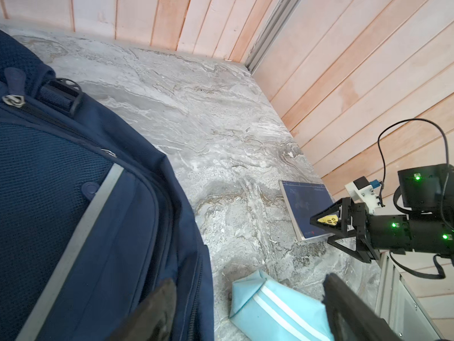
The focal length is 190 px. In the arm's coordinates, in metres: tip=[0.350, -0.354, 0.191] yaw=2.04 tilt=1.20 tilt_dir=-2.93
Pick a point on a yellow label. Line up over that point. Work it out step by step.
Yellow label: pixel (328, 219)
Where the gripper would land: (160, 313)
Offset right in the image ≈ 0.260 m
Offset up in the image ≈ 0.144 m
Image right, in the arm's axes = (cos(yaw), sin(yaw)) = (cos(2.04), sin(2.04)) = (-0.452, 0.892)
Image up, in the arm's axes = (-sin(yaw), cos(yaw)) = (-0.892, -0.452)
Move = offset right × image right + offset up × image up = 0.260 × (-0.452, 0.892) + 0.144 × (-0.892, -0.452) = (-0.246, 0.167) m
Goal = tip + move = (0.350, -0.354) + (-0.246, 0.167) = (0.104, -0.187) m
Length of the move = √((-0.246)² + 0.167²) = 0.297 m
Lined up before the move (within 0.02 m)? 0.297 ≥ 0.02, so no
